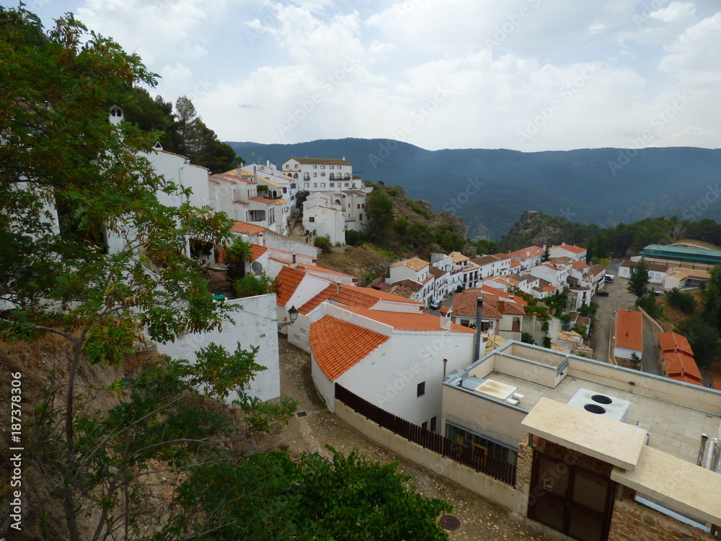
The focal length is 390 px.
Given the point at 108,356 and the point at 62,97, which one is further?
the point at 62,97

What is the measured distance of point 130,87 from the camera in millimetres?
5062

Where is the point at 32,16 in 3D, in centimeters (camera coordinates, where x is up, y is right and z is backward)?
(299, -387, -464)

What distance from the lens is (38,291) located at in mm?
4215

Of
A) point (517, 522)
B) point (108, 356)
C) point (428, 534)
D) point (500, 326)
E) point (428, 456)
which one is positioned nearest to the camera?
point (108, 356)

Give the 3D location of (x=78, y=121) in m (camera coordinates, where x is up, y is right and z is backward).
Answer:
(1.61, -3.05, -4.25)

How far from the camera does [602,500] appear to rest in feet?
22.5

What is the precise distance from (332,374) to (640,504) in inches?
279

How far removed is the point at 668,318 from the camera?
56.8m

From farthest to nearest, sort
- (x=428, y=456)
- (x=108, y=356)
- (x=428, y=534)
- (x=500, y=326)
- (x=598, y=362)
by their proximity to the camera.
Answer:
(x=500, y=326) > (x=598, y=362) > (x=428, y=456) > (x=428, y=534) > (x=108, y=356)

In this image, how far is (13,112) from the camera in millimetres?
3910

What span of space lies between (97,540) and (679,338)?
5458 cm

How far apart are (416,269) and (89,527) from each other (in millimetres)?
41579

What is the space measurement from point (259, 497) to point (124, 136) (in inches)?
166

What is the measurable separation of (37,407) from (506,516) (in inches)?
317

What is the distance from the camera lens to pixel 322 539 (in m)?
3.96

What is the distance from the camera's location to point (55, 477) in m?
3.77

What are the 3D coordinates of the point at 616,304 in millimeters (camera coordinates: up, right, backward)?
(-5684, 42537, -65250)

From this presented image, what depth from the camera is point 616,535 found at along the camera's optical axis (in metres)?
6.30

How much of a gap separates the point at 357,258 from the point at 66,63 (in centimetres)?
3964

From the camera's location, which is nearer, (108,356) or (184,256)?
(108,356)

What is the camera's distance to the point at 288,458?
546cm

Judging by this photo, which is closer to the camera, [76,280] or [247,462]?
[76,280]
